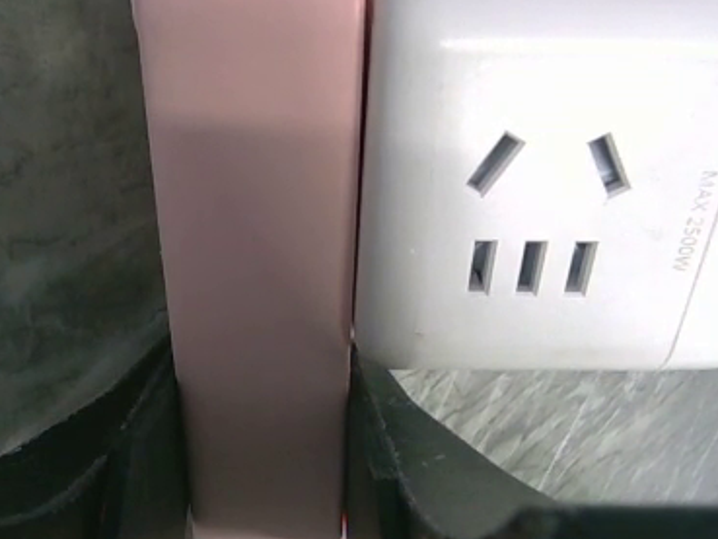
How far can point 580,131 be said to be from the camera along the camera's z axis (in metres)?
0.091

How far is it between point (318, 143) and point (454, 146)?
0.017 metres

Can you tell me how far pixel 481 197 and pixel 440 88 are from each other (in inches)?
0.59

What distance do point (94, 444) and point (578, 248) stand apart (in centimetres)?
6.7

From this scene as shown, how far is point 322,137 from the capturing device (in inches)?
3.72

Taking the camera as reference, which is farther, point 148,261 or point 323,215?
point 148,261

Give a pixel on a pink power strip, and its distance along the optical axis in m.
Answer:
[257,179], 0.097 m

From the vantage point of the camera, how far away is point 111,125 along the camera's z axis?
124 millimetres

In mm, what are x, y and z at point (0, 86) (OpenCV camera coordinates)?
(-53, -27, 109)

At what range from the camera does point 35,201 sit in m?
0.121

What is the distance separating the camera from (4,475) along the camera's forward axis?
80 mm

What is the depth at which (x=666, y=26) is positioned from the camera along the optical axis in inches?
3.44

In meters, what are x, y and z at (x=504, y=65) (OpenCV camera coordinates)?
(0.016, -0.023, 0.087)

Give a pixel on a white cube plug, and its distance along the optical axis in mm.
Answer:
[598, 141], 94 mm

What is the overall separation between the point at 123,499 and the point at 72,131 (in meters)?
0.063

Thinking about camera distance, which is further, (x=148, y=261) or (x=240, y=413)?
(x=148, y=261)

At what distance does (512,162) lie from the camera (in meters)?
0.093

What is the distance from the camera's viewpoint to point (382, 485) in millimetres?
86

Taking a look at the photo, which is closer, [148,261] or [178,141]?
[178,141]
